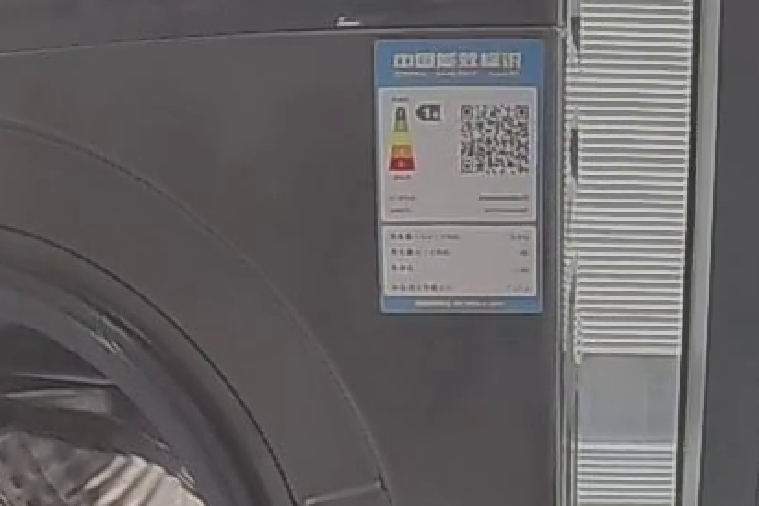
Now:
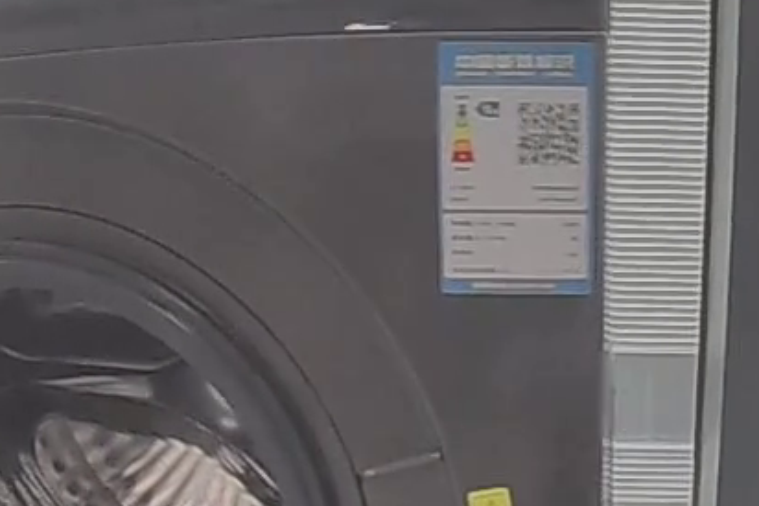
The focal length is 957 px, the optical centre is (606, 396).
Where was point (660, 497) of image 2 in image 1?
[643, 500]
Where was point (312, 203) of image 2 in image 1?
[244, 214]
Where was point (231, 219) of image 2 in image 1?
[161, 232]
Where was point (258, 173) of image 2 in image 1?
[188, 183]
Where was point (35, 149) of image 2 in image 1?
out of view
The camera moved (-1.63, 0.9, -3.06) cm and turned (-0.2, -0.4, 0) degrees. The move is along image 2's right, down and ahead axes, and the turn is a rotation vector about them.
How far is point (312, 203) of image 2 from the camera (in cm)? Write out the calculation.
In image 1: (244, 214)
Lens distortion: too large to triangulate
Depth by eye ≈ 40.7 cm
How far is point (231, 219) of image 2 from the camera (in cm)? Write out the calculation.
In image 1: (161, 232)
Lens distortion: too large to triangulate
Depth by eye ≈ 41.5 cm
